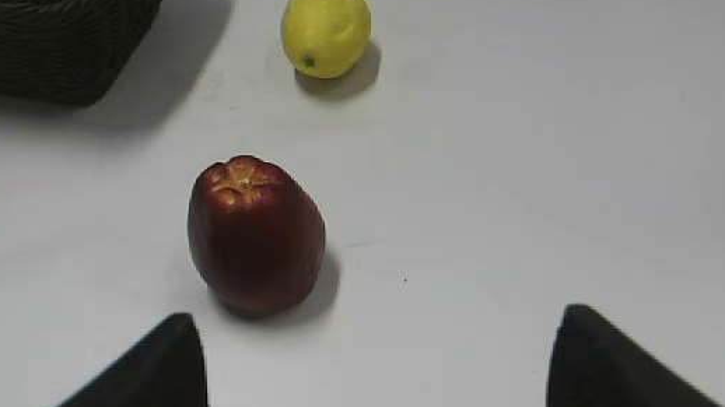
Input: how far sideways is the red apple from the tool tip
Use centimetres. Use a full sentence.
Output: With respect to the gripper tips, the lateral displacement of the red apple is 5.9 cm left.
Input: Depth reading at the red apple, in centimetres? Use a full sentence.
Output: From where the picture was taken, the red apple is about 33.4 cm away.
